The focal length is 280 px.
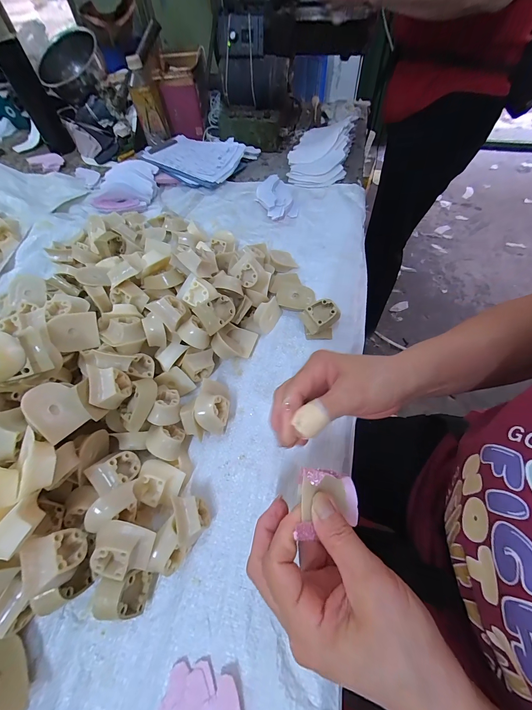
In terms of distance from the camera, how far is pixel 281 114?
66.3 cm

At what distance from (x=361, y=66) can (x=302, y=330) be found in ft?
2.788

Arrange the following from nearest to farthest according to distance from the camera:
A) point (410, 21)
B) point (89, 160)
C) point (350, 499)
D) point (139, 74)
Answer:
point (350, 499) → point (410, 21) → point (139, 74) → point (89, 160)

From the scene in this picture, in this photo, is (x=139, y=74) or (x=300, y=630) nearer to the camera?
(x=300, y=630)

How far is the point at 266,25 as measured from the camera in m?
0.577

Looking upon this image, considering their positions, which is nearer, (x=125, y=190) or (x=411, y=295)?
(x=125, y=190)

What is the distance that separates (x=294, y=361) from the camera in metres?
0.396

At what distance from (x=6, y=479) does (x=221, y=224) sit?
49.2cm

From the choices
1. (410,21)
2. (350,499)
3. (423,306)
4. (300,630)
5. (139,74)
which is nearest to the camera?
(300,630)

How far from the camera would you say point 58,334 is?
0.983 feet

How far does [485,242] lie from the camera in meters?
1.523

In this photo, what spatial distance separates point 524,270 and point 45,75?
2028mm

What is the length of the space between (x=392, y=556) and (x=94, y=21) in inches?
101.51

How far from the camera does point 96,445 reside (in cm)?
30.0

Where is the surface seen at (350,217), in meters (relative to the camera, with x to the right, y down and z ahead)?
(0.166, -0.271, 0.543)

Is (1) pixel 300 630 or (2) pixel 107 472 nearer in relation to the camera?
(1) pixel 300 630

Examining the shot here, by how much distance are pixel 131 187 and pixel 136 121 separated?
27.3 cm

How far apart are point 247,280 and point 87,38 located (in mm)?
877

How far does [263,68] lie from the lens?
1.896 ft

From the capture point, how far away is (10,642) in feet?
0.817

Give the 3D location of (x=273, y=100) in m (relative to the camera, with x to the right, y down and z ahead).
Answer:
(0.017, -0.602, 0.636)

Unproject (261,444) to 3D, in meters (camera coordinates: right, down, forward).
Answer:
(-0.006, 0.105, 0.345)

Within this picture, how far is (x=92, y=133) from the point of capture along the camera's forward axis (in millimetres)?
720
